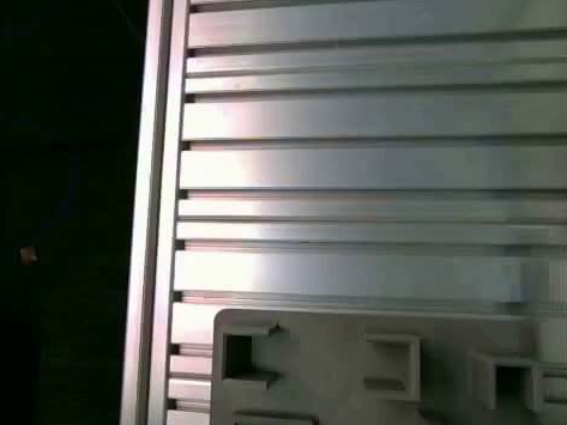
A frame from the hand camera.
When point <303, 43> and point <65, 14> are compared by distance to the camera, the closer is point <303, 43>.
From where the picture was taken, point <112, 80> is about 127.6cm away.
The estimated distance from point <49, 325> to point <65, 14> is 85.8cm.
